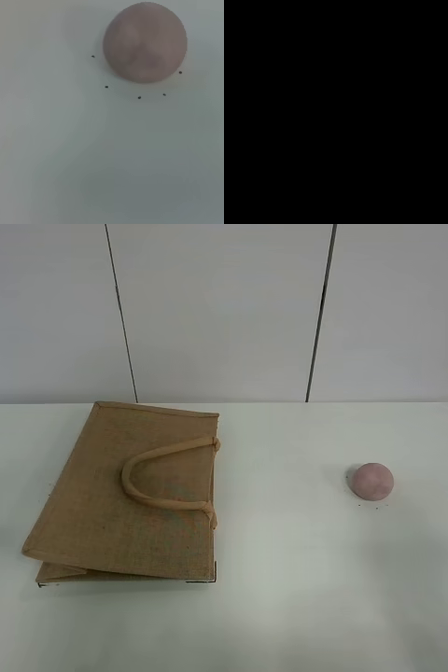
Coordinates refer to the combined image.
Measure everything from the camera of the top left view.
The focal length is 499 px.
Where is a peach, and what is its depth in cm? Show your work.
Location: (145, 42)
Endpoints: (116, 74), (174, 15)
Size in pixels = √((174 - 116)² + (74 - 15)²) = 83 px
True size ≈ 8.8 cm
Distance = focal length × true size / size in pixels = 499 × 8.8 / 83 = 52.9 cm
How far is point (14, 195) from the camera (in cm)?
42.3
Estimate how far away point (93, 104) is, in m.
0.495
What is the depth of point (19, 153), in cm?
45.1
